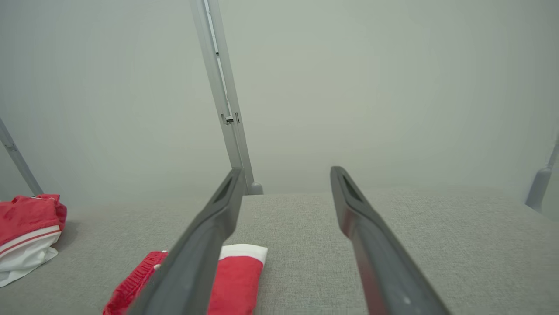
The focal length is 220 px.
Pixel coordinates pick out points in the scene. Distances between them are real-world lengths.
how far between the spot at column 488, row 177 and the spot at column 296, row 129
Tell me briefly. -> Roughly 0.633 metres.
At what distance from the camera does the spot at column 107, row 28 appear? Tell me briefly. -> 0.662 metres, roughly.
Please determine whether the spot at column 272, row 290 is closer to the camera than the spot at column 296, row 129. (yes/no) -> Yes
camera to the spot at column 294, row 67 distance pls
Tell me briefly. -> Its depth is about 0.631 metres.
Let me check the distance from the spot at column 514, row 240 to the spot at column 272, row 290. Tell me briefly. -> approx 0.329 metres
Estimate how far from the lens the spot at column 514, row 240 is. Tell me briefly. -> The spot at column 514, row 240 sits about 0.274 metres away.
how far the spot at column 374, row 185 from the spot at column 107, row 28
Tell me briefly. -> They're about 1.012 metres apart.
